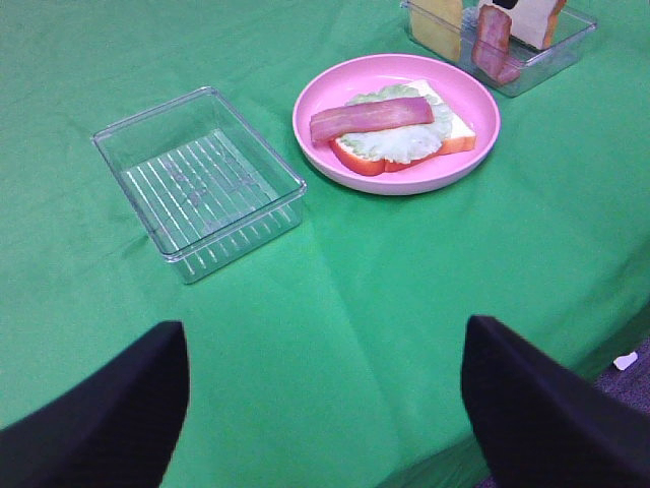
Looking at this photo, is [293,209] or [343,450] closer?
[343,450]

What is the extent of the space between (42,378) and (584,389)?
1.317 feet

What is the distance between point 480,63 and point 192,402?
47.2 centimetres

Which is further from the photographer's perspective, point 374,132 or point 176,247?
point 374,132

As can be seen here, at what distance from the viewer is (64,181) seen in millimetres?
520

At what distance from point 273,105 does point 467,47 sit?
23.7 cm

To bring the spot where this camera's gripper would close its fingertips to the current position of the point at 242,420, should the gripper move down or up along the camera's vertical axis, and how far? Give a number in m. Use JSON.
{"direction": "down", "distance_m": 0.107}

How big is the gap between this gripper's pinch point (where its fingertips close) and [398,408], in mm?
259

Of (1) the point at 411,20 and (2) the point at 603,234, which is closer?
(2) the point at 603,234

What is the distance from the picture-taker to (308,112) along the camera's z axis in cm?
54.8

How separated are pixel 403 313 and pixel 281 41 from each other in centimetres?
43.7

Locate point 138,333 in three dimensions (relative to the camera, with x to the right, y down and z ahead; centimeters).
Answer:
(-14.7, 8.9, 40.1)

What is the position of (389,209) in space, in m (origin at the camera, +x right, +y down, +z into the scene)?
(0.063, -0.011, 0.472)

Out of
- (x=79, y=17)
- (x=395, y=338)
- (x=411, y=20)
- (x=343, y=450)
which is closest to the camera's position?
(x=343, y=450)

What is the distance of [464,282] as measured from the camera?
417mm

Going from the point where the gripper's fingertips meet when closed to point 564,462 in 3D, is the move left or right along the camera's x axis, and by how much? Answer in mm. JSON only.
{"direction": "right", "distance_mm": 36}

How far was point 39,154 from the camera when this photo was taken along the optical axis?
551 mm

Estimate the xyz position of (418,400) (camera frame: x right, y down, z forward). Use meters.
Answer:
(0.068, 0.126, 0.357)

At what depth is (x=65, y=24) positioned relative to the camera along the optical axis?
2.416ft

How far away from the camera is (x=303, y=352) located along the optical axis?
1.260 ft

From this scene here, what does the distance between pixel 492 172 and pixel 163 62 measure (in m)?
0.44

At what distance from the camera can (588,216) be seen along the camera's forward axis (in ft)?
1.50

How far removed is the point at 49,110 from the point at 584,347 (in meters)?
0.61

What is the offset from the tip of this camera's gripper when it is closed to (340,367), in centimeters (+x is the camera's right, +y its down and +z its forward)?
(1.3, 7.7, 25.4)

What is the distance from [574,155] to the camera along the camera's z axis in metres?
0.51

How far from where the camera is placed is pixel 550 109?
0.56 meters

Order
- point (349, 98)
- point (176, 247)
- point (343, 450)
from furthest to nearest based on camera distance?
point (349, 98)
point (176, 247)
point (343, 450)
